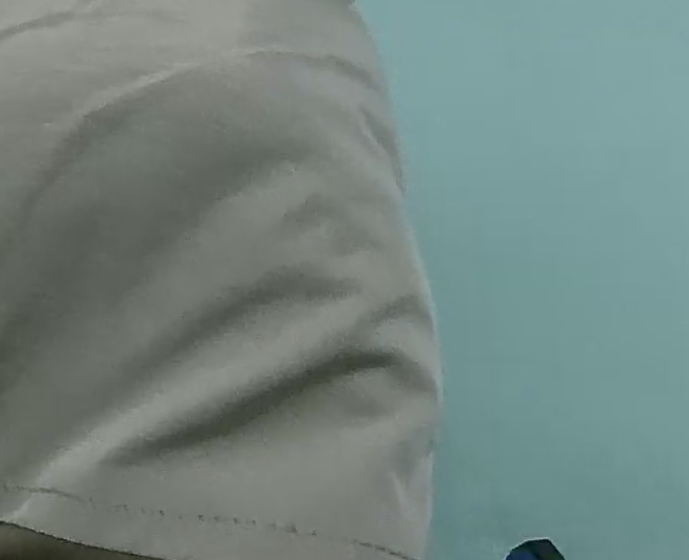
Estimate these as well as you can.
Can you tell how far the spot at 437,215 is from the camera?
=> 7.2 in
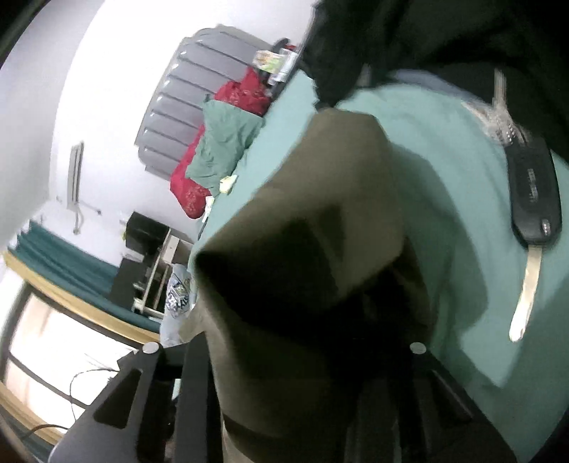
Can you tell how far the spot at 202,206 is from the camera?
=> 58.3 in
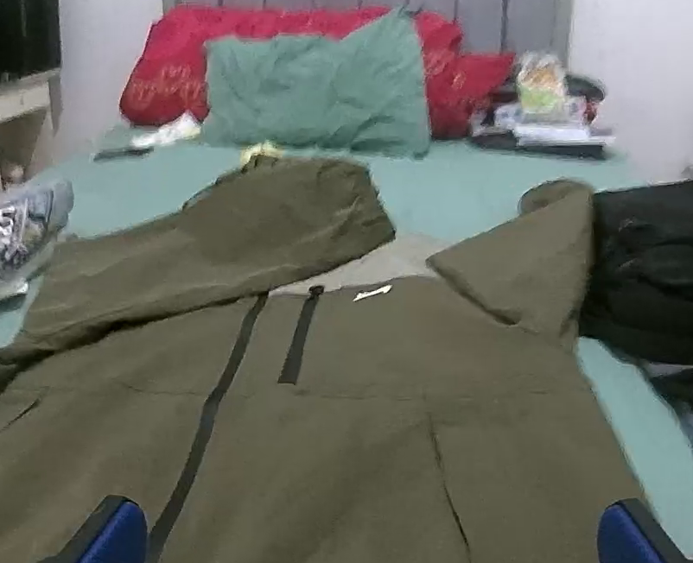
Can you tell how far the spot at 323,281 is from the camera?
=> 19.9 in
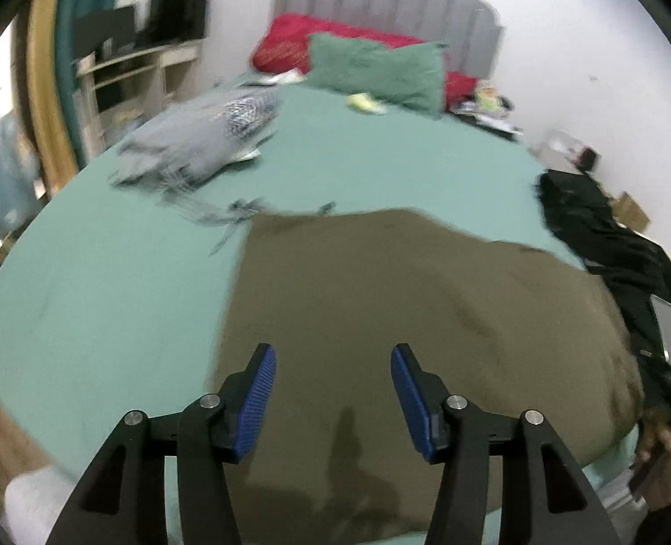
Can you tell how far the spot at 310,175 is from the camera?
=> 17.9 in
